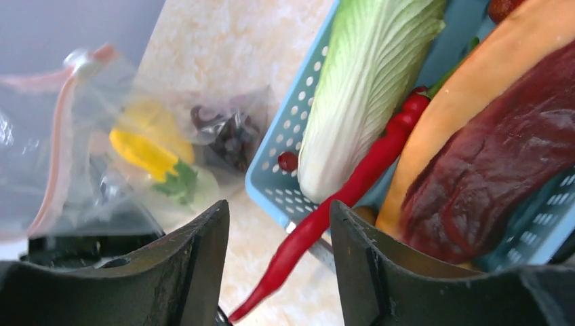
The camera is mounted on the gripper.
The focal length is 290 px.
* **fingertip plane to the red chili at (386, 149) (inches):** 2.8
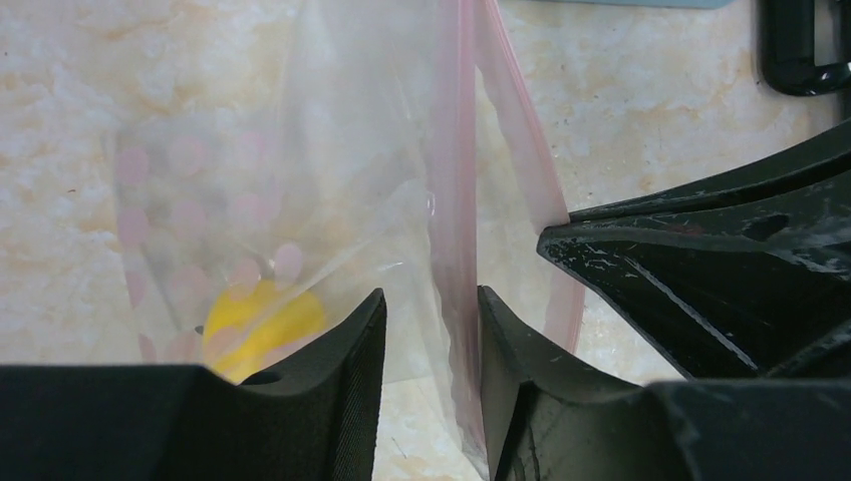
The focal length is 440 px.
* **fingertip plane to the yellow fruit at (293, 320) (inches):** 2.9
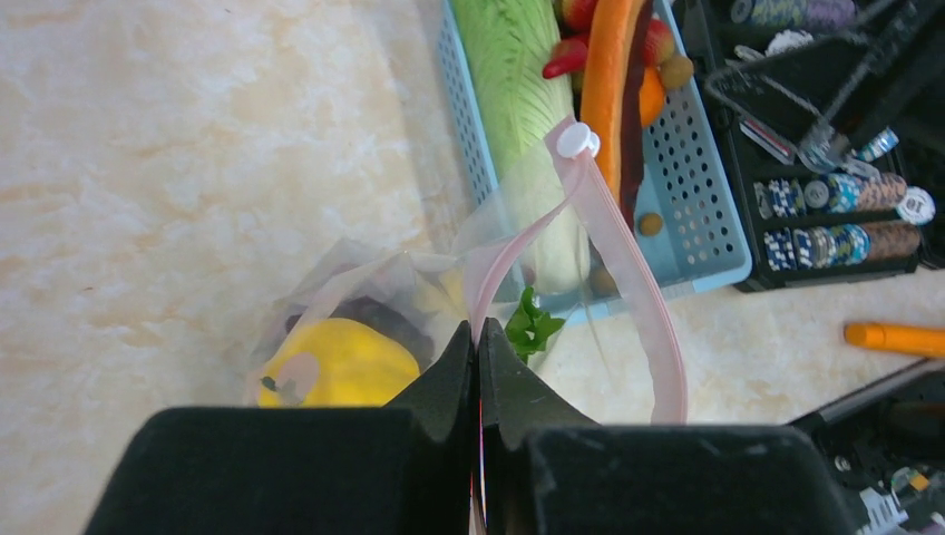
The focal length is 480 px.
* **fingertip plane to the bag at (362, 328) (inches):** 3.2
